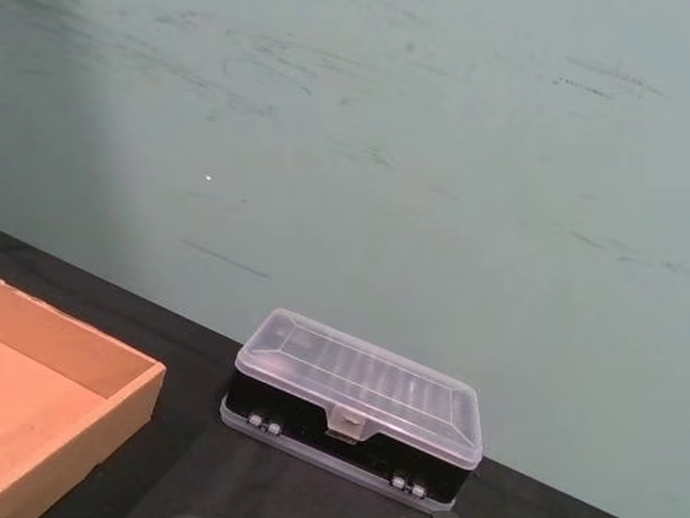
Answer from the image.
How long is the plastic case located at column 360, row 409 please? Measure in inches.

5.9 inches

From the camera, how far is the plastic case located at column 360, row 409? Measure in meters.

0.332 meters

